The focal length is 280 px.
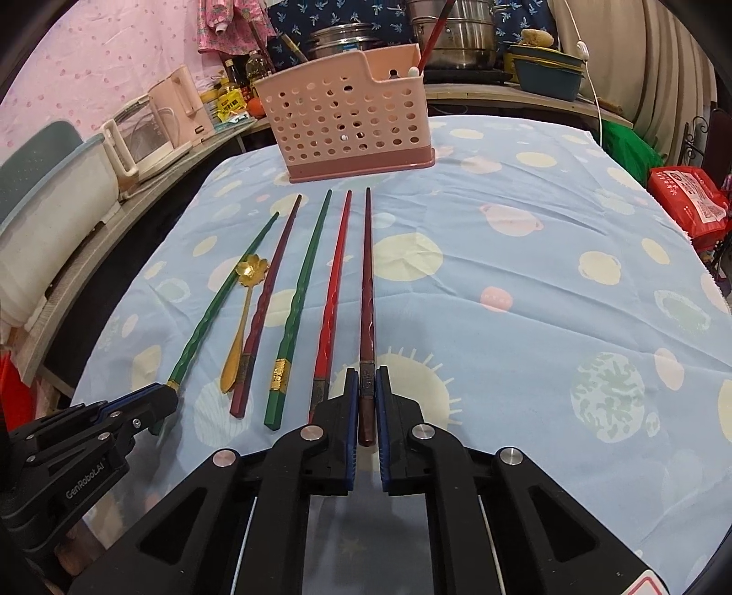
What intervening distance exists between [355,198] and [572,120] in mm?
749

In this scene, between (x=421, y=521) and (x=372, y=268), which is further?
(x=372, y=268)

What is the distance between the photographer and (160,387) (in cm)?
13.5

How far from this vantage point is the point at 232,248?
0.259 m

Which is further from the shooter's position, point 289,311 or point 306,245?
point 306,245

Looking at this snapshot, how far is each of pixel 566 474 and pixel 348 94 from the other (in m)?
0.343

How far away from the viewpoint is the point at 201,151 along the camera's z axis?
0.469 metres

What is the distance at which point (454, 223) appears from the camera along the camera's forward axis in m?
0.208

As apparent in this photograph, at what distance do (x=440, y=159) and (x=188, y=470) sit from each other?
0.369 metres

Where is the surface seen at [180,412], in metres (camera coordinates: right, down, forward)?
(-0.125, 0.069, 0.149)

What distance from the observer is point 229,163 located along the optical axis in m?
0.498

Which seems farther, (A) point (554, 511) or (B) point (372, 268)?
(B) point (372, 268)

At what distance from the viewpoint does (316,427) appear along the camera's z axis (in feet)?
0.248

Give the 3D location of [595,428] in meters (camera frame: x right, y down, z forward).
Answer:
(0.110, 0.058, 0.095)

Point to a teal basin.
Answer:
(549, 68)

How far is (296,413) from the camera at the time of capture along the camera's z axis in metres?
0.137

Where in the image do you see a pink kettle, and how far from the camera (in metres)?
[179, 105], 0.474 metres

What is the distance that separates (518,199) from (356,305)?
0.575 ft

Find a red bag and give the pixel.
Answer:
[686,201]

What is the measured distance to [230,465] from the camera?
58 millimetres
